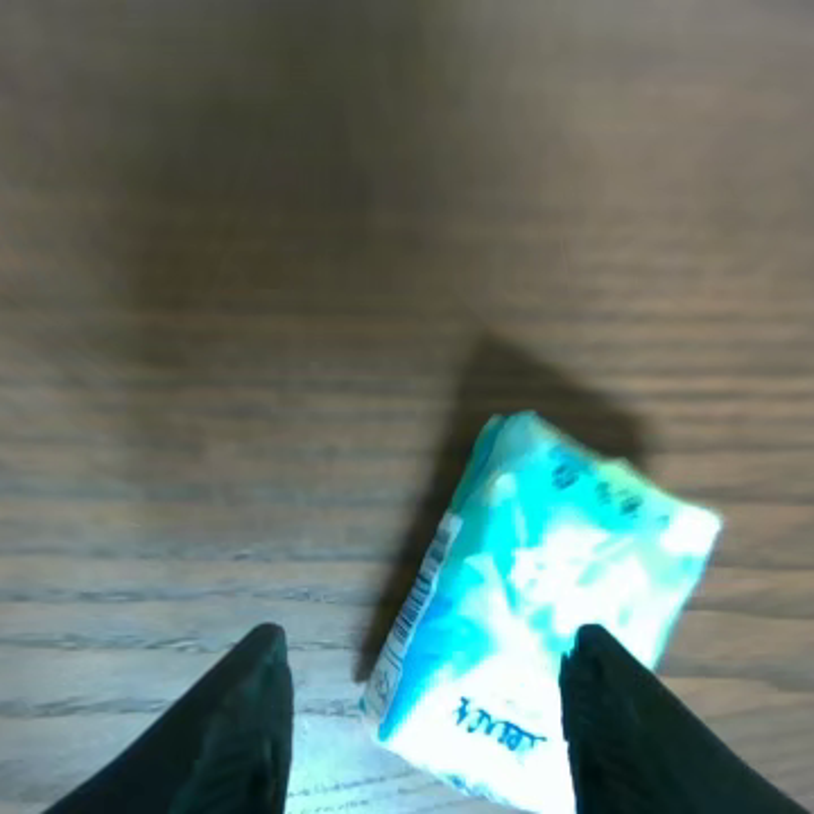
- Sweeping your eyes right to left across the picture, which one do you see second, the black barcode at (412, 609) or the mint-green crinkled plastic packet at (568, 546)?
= the black barcode
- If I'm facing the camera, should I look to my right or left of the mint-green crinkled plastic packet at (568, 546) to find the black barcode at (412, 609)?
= right
